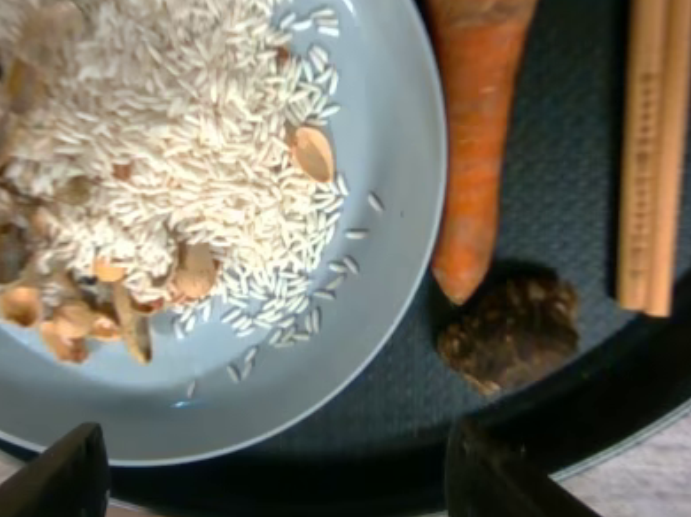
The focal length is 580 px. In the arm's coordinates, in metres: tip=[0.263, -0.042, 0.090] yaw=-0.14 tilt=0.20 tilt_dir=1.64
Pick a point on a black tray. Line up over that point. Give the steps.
Black tray: pixel (344, 473)
Going straight down, the gripper lands at: (292, 278)
Error right in the picture: about 0.020 m
Error up in the picture: about -0.076 m
Picture right, in the arm's axes = (cos(yaw), sin(yaw)) = (cos(-0.14), sin(-0.14)) = (0.990, -0.140)
Picture up, in the arm's axes = (-sin(yaw), cos(yaw)) = (0.140, 0.990)
Move = error right * picture right + error up * picture up = 0.020 * (0.990, -0.140) + (-0.076) * (0.140, 0.990) = (0.009, -0.078) m
New position = tip + move = (0.263, -0.042) + (0.009, -0.078) = (0.272, -0.120) m
Distance to move = sqrt(0.009^2 + (-0.078)^2) = 0.079 m
Lined up already (within 0.02 m)? 0.079 >= 0.02, so no
